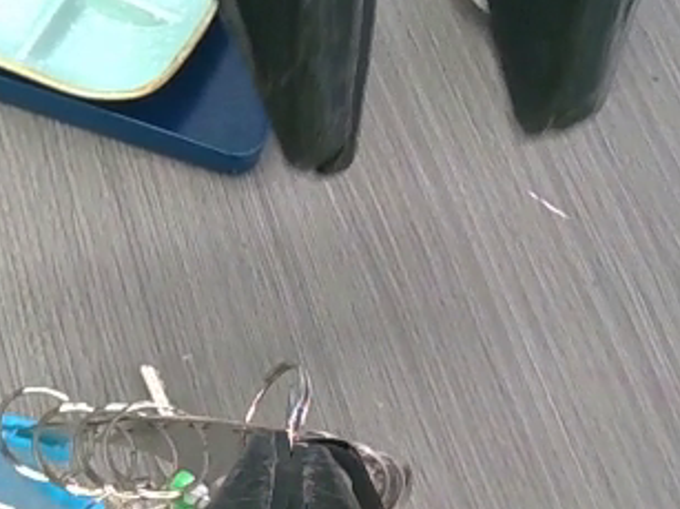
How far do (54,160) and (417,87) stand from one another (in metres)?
0.186

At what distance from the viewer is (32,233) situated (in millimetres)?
363

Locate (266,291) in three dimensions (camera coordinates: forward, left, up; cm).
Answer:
(37.9, 3.2, -1.6)

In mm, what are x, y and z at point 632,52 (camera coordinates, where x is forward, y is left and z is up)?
(514, -165, 113)

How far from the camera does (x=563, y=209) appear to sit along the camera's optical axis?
44.6 cm

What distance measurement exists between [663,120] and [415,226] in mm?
174

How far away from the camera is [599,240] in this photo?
0.444 m

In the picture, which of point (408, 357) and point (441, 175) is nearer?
point (408, 357)

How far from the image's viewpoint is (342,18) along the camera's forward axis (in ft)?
0.362

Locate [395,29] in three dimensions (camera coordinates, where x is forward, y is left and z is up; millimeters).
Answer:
(472, -28, 116)

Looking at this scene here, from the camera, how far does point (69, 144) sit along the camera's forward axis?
0.387 m

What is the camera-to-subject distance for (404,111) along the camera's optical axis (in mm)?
448

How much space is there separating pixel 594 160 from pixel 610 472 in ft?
0.554

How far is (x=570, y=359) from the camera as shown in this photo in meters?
0.406

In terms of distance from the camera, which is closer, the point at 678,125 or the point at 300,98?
the point at 300,98

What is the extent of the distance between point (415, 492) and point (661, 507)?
117 mm

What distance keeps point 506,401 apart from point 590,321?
0.213 ft

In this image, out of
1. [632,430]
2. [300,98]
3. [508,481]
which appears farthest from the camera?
[632,430]

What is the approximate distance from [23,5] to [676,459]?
0.363 meters

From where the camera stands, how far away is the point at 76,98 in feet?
1.255

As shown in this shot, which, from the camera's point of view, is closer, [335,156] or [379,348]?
[335,156]

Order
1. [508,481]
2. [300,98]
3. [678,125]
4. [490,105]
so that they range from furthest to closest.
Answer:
[678,125], [490,105], [508,481], [300,98]

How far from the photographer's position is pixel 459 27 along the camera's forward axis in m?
0.485
